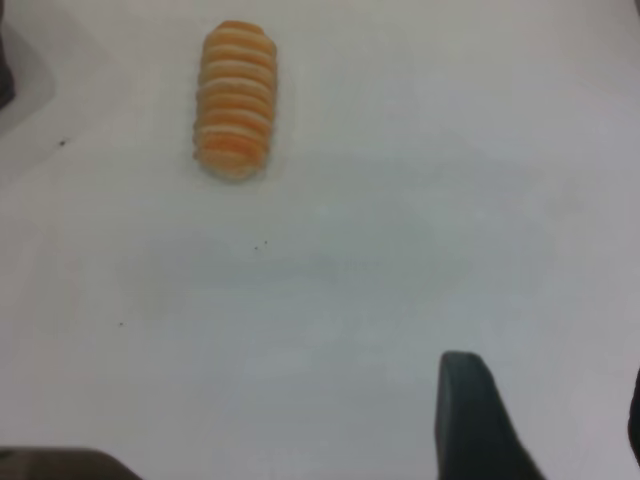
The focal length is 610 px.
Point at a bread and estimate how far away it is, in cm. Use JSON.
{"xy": [236, 80], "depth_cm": 48.5}
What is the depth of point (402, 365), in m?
0.42
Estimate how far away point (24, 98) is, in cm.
53.1
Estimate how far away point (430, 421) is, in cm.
40.8
